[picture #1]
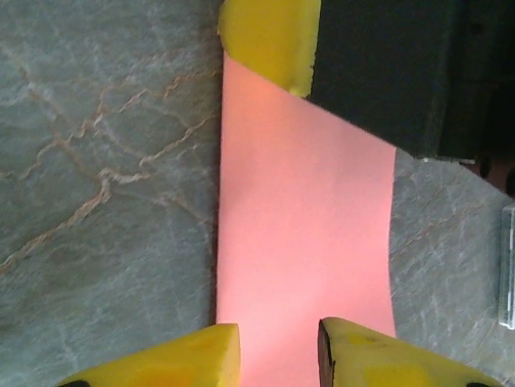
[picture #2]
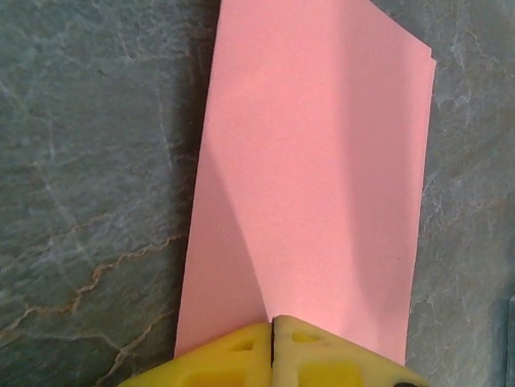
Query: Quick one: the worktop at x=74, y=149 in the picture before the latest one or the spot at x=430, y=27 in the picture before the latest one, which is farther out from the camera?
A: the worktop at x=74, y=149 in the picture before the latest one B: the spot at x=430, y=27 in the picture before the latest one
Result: A: the worktop at x=74, y=149 in the picture before the latest one
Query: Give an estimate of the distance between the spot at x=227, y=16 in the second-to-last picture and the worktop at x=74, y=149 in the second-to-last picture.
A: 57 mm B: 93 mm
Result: A: 57 mm
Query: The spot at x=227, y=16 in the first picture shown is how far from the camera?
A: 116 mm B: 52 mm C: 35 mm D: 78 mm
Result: A: 116 mm
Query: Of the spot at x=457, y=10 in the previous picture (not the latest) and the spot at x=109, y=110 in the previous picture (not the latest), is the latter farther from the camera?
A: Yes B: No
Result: A: Yes
